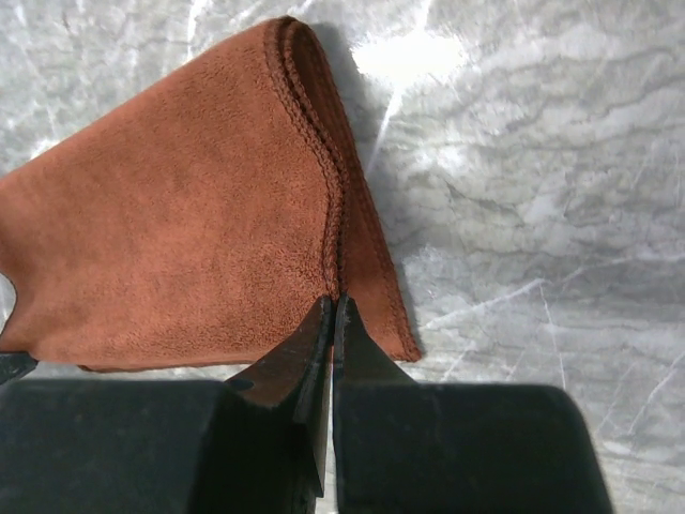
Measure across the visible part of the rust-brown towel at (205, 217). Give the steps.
Actual size ≈ 15.4 cm
Edges: (200, 56), (210, 363)
Apparent size = √((210 - 200)² + (363 - 56)²) = 307 px
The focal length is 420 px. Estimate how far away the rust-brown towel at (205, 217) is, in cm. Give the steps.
Depth = focal length · actual size / apparent size = 420 · 15.4 / 307 = 21.1 cm
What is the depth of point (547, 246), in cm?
16.2
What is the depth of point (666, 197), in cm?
14.0
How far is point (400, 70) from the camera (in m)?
0.163
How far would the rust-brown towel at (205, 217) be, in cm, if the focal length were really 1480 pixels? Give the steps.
Depth = focal length · actual size / apparent size = 1480 · 15.4 / 307 = 74.2 cm
